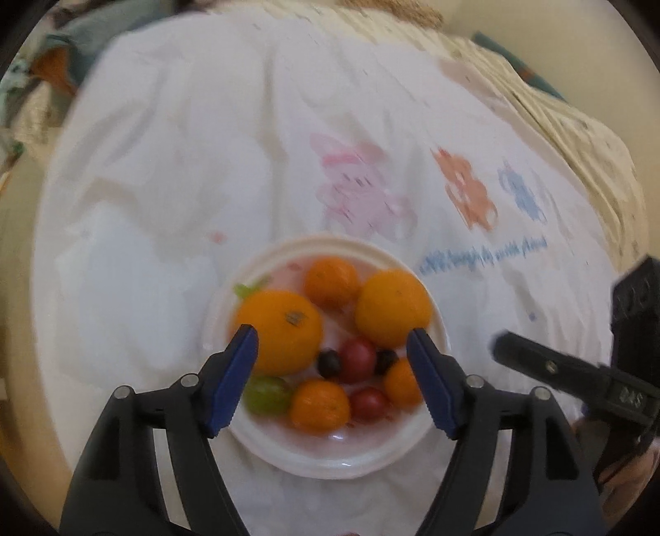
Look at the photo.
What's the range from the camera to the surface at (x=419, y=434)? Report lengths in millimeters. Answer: 158 millimetres
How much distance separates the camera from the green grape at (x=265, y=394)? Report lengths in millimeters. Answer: 146 millimetres
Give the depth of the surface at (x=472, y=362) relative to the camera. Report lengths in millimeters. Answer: 209 millimetres
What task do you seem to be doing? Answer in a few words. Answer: Picking up fruit from a plate
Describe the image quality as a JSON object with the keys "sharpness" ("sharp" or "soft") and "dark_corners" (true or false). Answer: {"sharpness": "soft", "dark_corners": true}
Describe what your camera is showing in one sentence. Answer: A black gripper with blue-padded fingers is held over a white plate of orange, red, green and dark round fruits, on a white cloth printed with cartoon animals.
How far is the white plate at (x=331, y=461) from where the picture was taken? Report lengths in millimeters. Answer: 141 millimetres
